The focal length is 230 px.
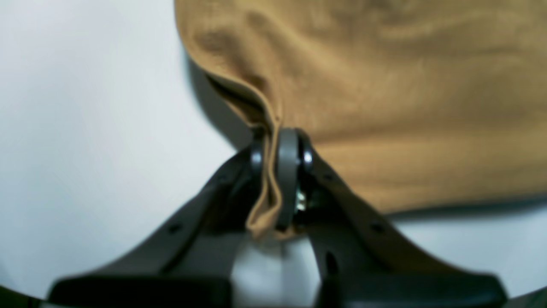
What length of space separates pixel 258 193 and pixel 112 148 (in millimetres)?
99

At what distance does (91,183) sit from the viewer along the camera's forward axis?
142 millimetres

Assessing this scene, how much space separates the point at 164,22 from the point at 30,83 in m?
0.09

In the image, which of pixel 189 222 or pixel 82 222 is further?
pixel 82 222

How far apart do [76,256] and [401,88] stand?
0.23 meters

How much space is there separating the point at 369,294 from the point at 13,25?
0.21 metres

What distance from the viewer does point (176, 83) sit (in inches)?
5.07

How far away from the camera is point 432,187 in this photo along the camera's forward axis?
13.0 centimetres

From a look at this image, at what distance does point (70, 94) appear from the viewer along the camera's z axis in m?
0.13

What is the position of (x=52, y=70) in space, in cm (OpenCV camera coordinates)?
(-12.9, -4.9, 13.0)

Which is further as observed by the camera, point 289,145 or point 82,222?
point 82,222

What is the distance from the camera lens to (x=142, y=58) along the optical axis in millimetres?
127

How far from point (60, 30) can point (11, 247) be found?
0.15 metres

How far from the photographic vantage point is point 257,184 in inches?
3.98

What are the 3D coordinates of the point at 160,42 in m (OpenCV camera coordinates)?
(-0.064, -0.061, 0.125)

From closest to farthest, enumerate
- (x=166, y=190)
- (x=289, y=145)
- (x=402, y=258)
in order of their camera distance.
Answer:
(x=402, y=258) → (x=289, y=145) → (x=166, y=190)

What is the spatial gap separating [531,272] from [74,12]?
0.32 meters

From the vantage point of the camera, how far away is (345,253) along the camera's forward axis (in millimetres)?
69

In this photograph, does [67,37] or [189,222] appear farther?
[67,37]

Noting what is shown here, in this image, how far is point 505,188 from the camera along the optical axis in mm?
127

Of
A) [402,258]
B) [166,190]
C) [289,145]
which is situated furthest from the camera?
[166,190]

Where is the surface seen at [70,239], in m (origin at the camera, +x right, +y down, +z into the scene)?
(-0.136, 0.055, 0.150)

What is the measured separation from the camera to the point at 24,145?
0.14 meters
